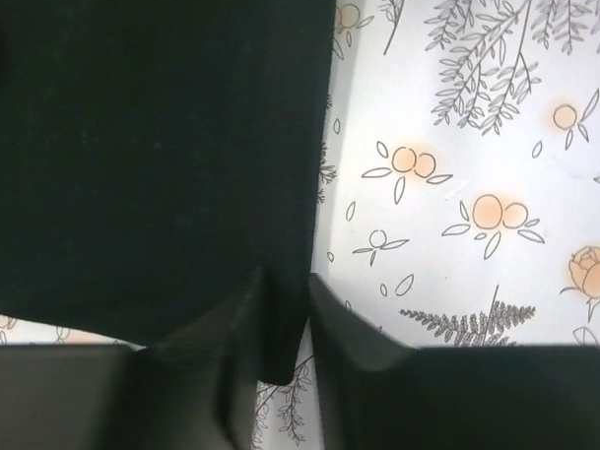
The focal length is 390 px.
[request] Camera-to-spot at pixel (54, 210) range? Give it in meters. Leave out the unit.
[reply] 0.153
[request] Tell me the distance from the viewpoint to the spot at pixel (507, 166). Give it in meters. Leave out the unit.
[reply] 0.146
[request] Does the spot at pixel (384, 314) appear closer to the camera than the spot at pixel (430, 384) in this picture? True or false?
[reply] False.
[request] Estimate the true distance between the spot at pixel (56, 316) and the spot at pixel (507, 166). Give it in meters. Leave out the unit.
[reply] 0.188
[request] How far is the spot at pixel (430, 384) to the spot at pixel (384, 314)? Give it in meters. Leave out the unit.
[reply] 0.124
